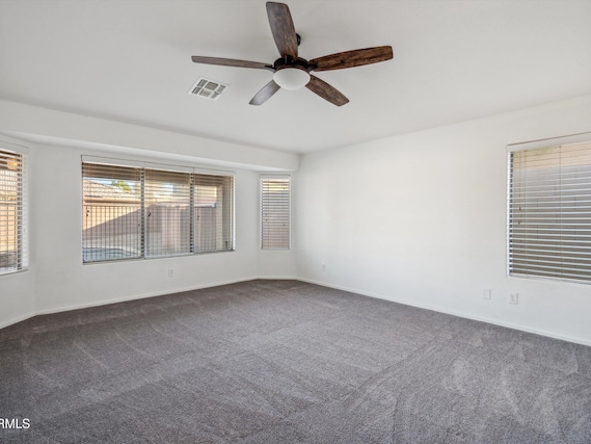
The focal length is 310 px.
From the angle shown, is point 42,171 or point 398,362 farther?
point 42,171

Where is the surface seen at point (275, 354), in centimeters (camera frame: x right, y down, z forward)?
(-19, 125, 295)

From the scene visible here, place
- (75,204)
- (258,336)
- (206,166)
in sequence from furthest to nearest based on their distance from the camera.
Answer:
(206,166) > (75,204) > (258,336)

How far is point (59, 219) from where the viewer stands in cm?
406

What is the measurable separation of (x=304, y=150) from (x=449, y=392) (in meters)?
4.36

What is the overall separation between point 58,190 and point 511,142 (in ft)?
18.6

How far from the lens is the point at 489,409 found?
2.16 meters

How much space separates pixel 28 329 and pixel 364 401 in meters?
3.72

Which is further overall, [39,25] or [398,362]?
[398,362]

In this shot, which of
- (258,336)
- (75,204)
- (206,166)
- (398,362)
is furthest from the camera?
(206,166)

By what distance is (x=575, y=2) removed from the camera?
187 cm

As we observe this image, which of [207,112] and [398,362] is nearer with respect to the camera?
[398,362]

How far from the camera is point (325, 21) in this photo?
2.01 meters

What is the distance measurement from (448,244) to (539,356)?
1.58 m

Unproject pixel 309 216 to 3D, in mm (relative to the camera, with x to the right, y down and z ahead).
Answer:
(255, -101, 6067)

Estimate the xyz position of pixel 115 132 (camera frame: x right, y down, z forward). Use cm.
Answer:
(-231, -115, 393)

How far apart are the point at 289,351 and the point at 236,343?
0.57m

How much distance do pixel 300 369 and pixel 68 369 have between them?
1.97 metres

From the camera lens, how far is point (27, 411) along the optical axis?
203 centimetres

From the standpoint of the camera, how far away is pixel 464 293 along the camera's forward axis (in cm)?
406

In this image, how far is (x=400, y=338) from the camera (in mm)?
3351

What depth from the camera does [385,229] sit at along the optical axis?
16.0 ft

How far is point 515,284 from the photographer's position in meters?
3.67
